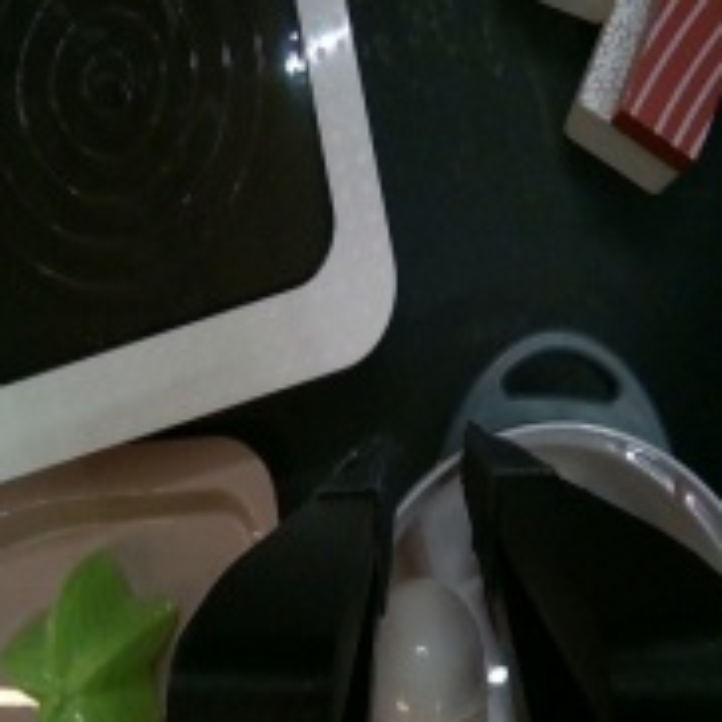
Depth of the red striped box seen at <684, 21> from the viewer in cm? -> 19.8cm
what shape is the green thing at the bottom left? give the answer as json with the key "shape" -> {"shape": "star"}
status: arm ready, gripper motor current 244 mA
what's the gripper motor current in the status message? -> 244 mA
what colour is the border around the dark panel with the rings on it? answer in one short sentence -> the border is a light grey or off-white colour.
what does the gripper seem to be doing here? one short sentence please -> it seems to be reaching for the white egg-like object in the round dish.
